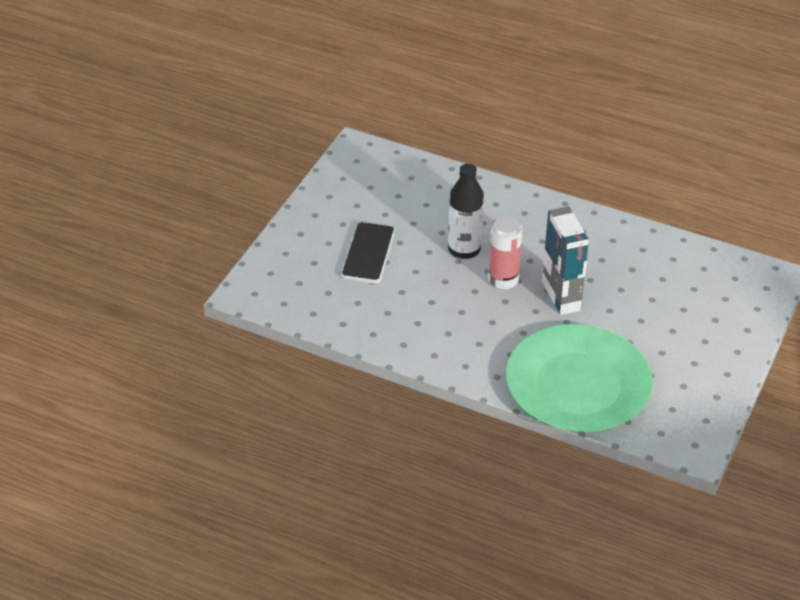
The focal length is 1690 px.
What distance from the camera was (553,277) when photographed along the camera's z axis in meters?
2.919

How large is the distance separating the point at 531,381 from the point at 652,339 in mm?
238

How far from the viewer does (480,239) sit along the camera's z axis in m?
3.018

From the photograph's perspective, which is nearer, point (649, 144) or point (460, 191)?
point (460, 191)

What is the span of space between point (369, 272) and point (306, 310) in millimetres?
139

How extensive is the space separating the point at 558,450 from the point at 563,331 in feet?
2.275

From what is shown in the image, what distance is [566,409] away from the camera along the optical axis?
2766 millimetres

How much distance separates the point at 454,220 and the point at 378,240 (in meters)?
0.157

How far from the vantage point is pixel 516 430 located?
3555 mm

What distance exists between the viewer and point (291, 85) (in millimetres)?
4398

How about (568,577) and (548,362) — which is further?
(568,577)

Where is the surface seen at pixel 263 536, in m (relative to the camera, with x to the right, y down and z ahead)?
(-0.270, 0.468, 3.351)

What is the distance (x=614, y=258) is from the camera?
3032 millimetres

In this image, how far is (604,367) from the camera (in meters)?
2.834

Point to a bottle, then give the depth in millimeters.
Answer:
(465,214), 2953 millimeters

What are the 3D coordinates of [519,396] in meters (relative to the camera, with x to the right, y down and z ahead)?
(0.195, 0.158, 2.767)

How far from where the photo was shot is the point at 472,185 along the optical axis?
2.927 metres

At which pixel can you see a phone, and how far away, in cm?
[368, 252], 302.6 cm

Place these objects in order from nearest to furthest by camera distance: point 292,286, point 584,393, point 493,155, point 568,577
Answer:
point 584,393
point 292,286
point 568,577
point 493,155
